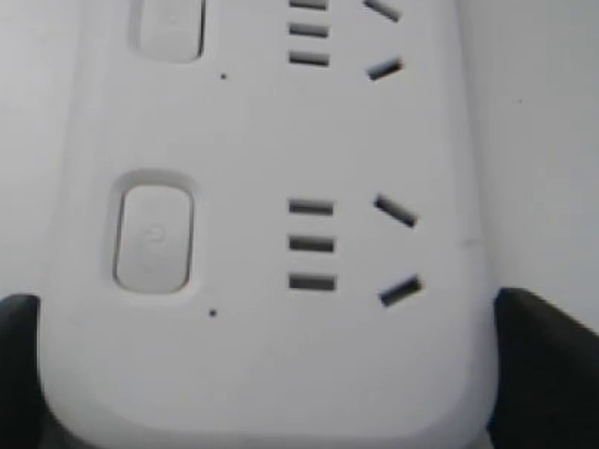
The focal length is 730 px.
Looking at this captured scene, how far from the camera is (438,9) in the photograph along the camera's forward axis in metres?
0.13

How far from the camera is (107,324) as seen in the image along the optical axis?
0.325 ft

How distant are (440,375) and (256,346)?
2.6 cm

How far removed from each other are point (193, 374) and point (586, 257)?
9.6 centimetres

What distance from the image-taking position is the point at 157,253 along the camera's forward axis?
10.4 cm

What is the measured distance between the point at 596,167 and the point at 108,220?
114 millimetres

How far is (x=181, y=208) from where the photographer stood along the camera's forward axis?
0.11 meters

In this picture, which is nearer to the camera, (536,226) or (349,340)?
(349,340)

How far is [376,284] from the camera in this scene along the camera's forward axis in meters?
0.11

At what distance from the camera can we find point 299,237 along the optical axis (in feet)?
0.36

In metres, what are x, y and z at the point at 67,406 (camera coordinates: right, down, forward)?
(-0.030, 0.024, 0.096)

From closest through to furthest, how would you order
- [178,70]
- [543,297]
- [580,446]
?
[580,446] < [178,70] < [543,297]

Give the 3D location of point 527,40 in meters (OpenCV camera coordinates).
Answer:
(0.055, -0.045, 0.178)

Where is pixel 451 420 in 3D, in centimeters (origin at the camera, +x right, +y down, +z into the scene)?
(2.1, 2.7, 10.4)

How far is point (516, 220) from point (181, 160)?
81mm

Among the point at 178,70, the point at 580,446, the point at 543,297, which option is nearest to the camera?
the point at 580,446

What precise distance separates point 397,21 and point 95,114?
5.7 cm

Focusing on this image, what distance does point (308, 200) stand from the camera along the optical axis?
0.11m

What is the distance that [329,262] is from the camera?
108mm

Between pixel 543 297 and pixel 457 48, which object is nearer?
pixel 457 48

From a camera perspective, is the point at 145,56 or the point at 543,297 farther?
the point at 543,297

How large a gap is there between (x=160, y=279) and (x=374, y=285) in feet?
0.10

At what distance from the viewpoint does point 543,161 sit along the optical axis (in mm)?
166
